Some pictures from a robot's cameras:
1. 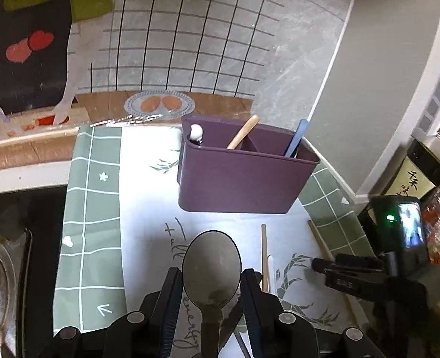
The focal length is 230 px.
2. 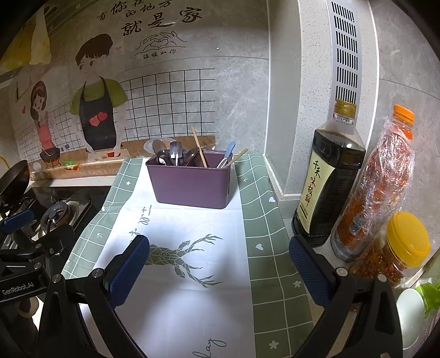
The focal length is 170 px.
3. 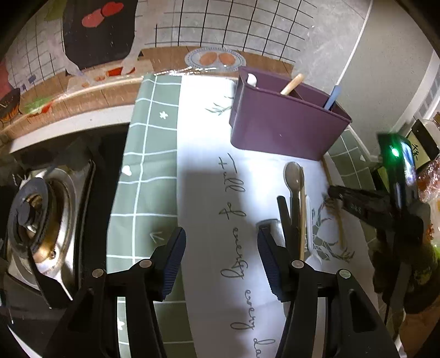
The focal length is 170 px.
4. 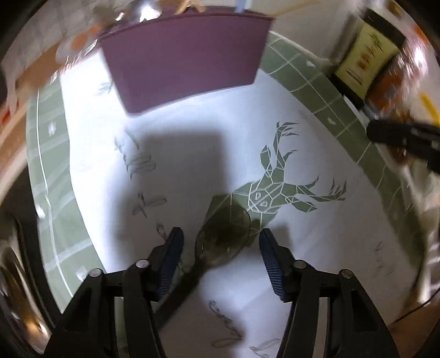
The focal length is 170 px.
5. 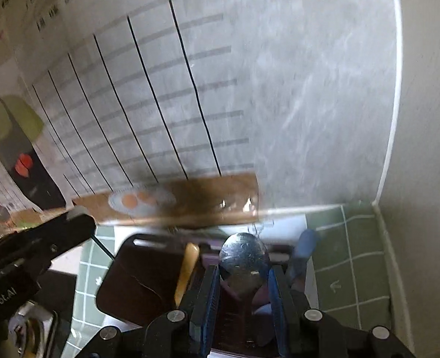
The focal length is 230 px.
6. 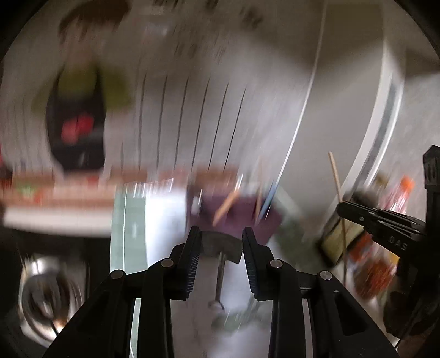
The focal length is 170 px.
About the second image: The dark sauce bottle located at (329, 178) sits 0.20 meters from the camera.
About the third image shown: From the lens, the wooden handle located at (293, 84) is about 0.22 meters away.
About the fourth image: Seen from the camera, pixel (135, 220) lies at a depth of 0.12 meters.
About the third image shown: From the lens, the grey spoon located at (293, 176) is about 0.24 meters away.
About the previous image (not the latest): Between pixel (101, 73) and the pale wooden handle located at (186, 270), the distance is 0.21 meters.
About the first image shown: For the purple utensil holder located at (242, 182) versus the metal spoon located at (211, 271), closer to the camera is the metal spoon.
